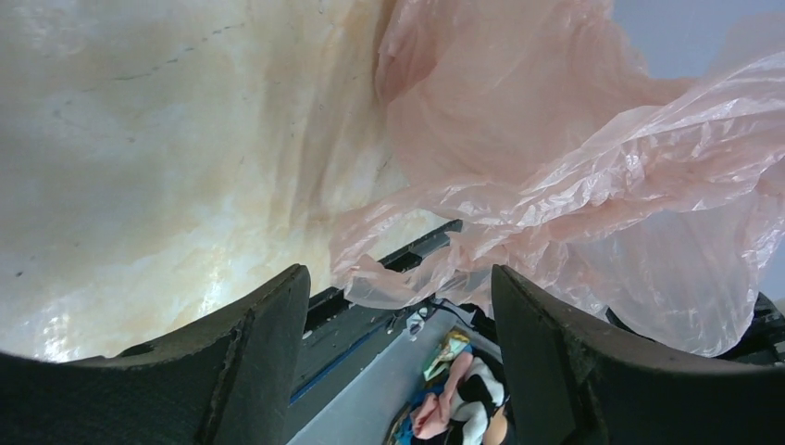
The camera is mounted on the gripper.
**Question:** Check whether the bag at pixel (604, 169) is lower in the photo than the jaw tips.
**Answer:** No.

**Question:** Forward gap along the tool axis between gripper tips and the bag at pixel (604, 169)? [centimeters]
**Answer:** 4 centimetres.

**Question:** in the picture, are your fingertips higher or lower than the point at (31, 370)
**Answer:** Higher.

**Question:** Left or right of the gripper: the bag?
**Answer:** Right.

